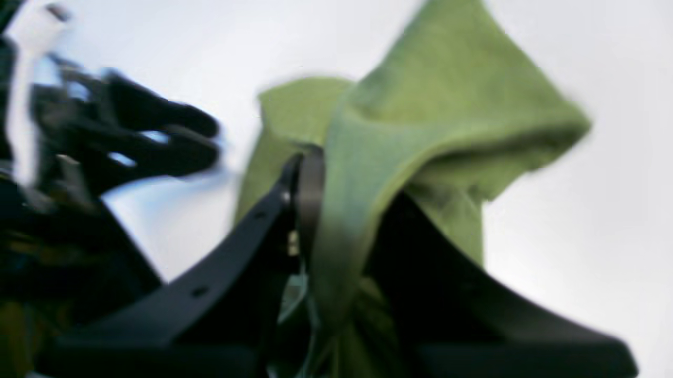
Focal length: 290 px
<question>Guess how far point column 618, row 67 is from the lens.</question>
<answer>23.2cm or so.</answer>
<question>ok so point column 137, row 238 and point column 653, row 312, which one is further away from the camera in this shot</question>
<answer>Farther: point column 137, row 238</answer>
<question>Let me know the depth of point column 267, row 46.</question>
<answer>That's 37.8cm.</answer>
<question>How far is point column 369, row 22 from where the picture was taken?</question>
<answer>The depth is 34.0cm.</answer>
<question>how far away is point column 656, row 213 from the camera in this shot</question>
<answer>It's roughly 19.4cm from the lens.</answer>
